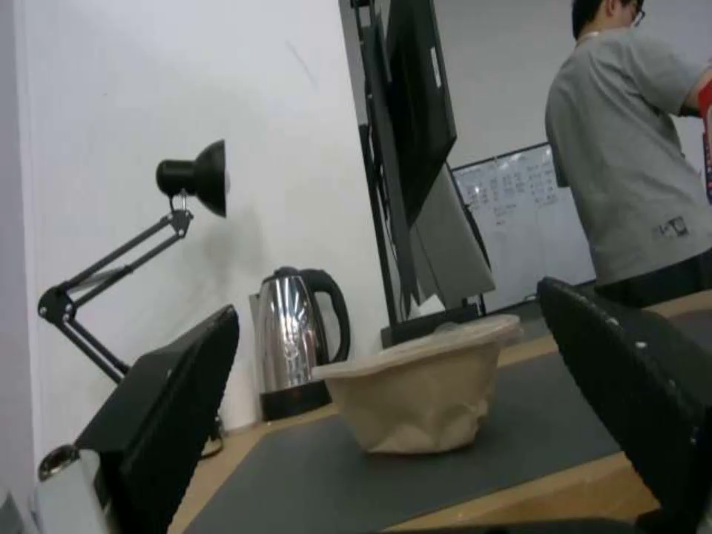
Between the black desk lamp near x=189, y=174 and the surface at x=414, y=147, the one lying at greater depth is the surface at x=414, y=147.
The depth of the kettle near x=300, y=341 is 734 millimetres.
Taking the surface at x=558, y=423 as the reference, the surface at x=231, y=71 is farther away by 656 millimetres.
